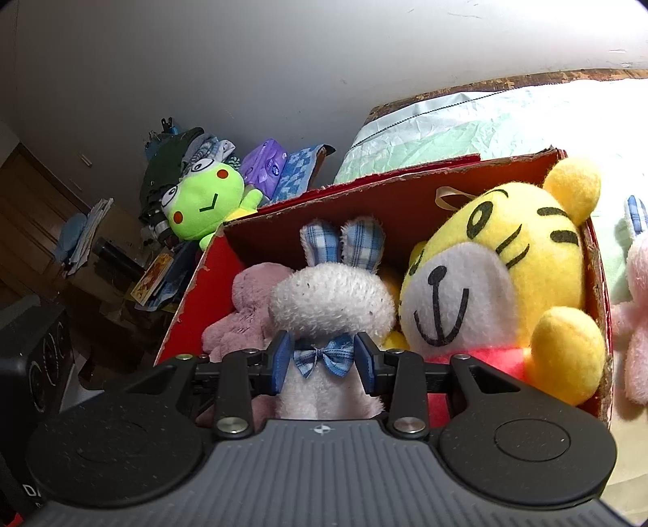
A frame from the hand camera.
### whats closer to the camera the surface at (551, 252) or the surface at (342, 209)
the surface at (551, 252)

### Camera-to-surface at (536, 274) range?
93 millimeters

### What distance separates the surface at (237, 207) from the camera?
474 millimeters

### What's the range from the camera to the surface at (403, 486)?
40 millimeters

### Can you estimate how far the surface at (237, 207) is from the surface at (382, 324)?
369 millimeters

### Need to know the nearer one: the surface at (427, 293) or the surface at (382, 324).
the surface at (427, 293)

